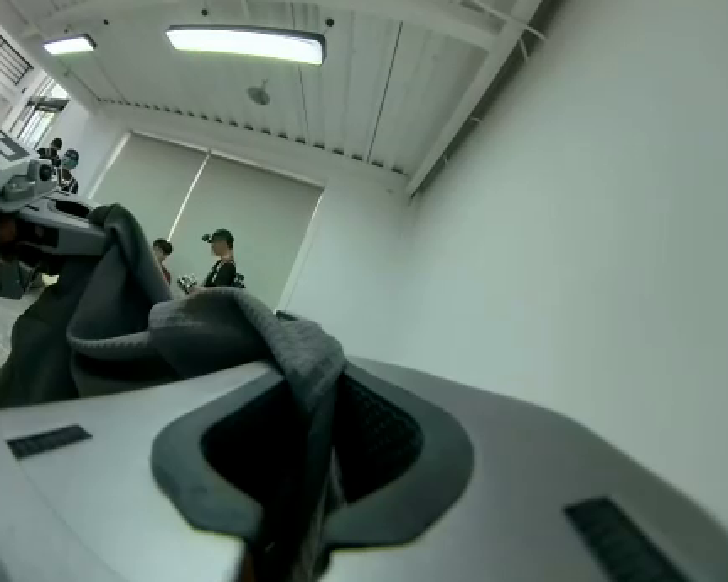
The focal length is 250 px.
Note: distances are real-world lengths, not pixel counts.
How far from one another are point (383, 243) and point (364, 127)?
1.158m

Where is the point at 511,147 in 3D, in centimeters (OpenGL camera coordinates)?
(72.5, 63.8, -102.4)

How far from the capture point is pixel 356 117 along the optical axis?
1896mm

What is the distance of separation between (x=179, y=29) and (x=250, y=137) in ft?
5.614

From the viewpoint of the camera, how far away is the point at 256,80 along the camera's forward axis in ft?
5.257

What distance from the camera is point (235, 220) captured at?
262.5cm

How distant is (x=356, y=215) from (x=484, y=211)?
1.616 m

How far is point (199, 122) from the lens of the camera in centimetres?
236.5

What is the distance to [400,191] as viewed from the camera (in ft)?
8.698

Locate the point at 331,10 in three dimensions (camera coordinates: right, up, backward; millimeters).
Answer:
(-125, 1612, -933)

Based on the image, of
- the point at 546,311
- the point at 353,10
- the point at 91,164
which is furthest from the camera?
the point at 91,164

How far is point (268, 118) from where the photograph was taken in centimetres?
215.0

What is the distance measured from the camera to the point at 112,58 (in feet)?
3.964

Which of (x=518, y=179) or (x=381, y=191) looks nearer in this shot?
(x=518, y=179)

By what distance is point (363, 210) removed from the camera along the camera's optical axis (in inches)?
103.33

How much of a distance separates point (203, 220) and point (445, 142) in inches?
108.21

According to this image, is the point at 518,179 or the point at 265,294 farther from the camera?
the point at 265,294

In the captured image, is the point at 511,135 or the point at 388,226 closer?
the point at 511,135

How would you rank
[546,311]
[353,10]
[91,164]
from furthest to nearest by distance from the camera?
[91,164]
[353,10]
[546,311]

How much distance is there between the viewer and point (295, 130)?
228.5cm

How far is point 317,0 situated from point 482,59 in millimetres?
993

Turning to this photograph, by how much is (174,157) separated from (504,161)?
12.337 ft

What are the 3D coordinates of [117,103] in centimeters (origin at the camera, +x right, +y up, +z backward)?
(-377.7, 274.3, -211.0)
